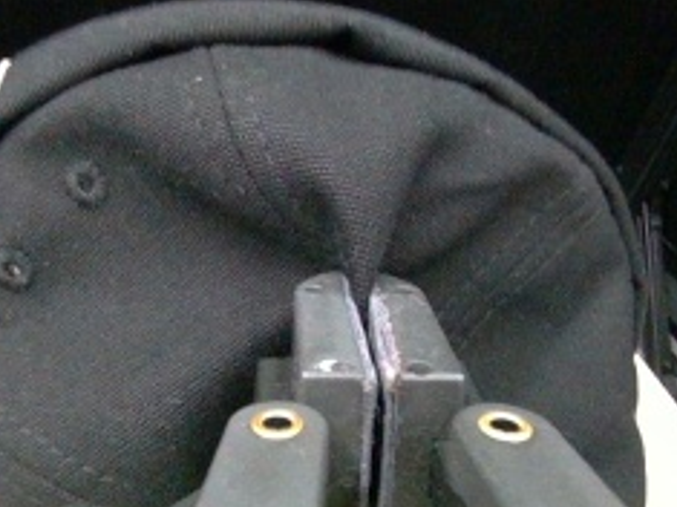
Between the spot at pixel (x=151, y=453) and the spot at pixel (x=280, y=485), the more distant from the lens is the spot at pixel (x=151, y=453).
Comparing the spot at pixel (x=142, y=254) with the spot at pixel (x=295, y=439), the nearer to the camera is the spot at pixel (x=295, y=439).
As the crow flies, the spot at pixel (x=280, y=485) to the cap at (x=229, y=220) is five centimetres.
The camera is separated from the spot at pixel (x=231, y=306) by eleven centimetres.
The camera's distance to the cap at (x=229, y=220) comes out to eleven centimetres.
